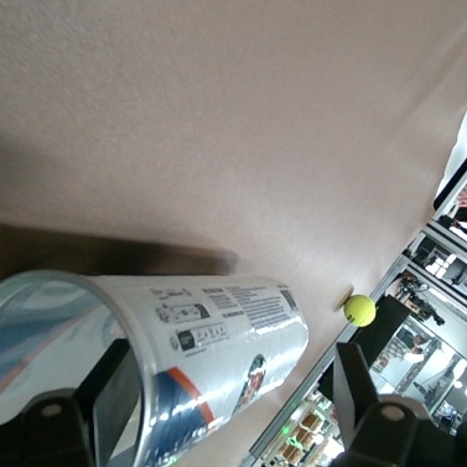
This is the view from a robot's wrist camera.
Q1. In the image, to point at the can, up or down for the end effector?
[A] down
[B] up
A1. B

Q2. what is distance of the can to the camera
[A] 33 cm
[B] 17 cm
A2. B

